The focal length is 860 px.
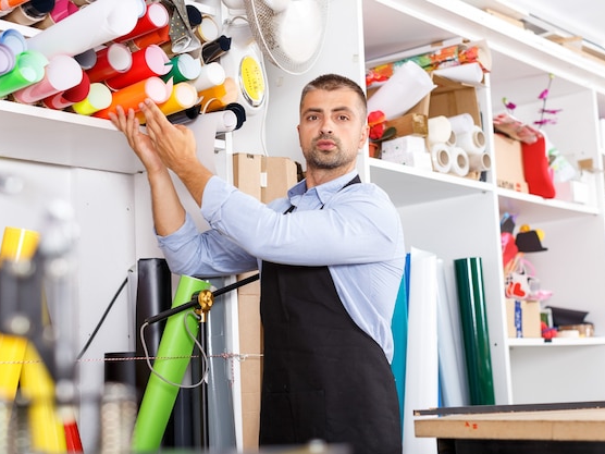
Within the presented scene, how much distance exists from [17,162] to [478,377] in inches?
62.9

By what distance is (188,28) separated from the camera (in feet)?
6.58

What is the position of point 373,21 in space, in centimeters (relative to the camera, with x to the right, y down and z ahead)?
(23, -66, 273)

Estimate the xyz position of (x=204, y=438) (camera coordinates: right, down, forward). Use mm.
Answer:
(-233, 499, 2023)

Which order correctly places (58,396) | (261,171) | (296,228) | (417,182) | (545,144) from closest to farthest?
(58,396) < (296,228) < (261,171) < (417,182) < (545,144)

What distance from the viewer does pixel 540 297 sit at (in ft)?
11.3

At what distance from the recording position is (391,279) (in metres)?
2.06

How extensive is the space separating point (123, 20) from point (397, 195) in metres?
1.49

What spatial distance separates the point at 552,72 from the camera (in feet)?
11.1

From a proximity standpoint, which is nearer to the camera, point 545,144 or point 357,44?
point 357,44

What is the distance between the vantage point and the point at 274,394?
1981mm

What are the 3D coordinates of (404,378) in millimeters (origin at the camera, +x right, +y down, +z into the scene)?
(306, 455, 2575)

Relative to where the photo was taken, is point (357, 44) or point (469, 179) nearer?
point (357, 44)

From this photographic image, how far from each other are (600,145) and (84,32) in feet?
8.52

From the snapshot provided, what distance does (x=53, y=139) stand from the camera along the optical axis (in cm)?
202

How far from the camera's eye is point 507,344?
2894mm

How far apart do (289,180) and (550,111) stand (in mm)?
1753

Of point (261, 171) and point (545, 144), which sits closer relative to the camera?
point (261, 171)

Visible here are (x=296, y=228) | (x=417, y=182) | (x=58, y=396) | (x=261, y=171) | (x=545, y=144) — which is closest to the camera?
(x=58, y=396)

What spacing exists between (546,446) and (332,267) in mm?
626

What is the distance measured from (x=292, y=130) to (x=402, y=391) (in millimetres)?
849

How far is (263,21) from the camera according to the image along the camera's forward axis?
7.04ft

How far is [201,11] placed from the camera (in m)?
2.17
